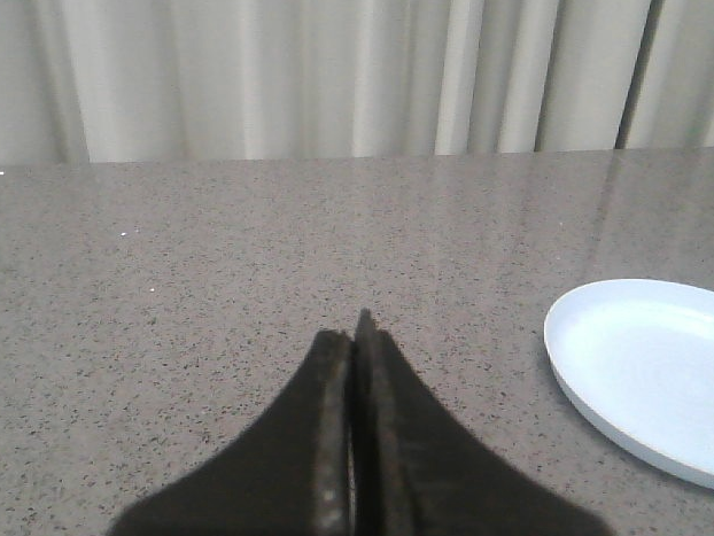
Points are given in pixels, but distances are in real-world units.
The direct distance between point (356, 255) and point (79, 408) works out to 24.2 centimetres.
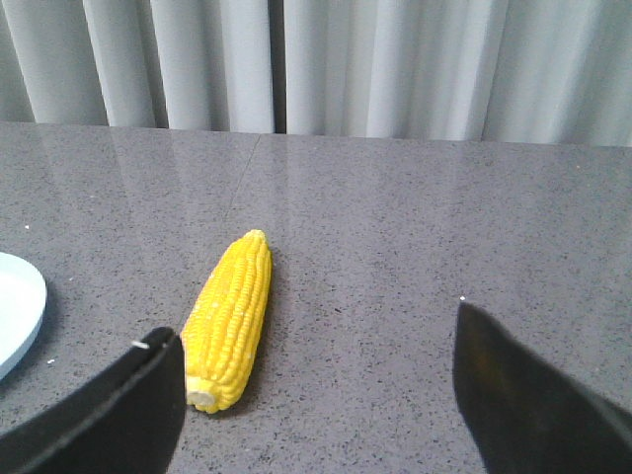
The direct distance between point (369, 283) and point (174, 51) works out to 43.3 centimetres.
